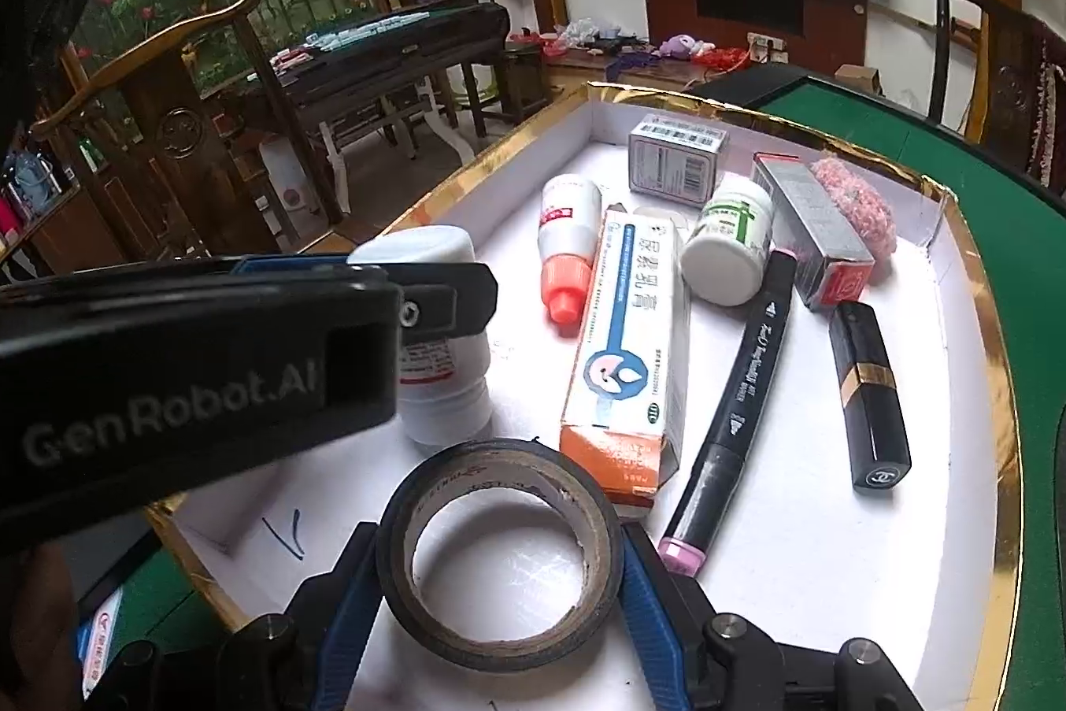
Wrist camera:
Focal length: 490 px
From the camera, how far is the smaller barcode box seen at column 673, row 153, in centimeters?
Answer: approx. 20.2 cm
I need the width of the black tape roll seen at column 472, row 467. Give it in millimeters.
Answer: approx. 58 mm
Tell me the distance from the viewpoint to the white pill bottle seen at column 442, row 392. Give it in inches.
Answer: approx. 5.4 in
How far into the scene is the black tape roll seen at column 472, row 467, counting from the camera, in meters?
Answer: approx. 0.121 m
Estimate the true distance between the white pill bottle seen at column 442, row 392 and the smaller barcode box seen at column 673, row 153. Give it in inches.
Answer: approx. 6.6 in
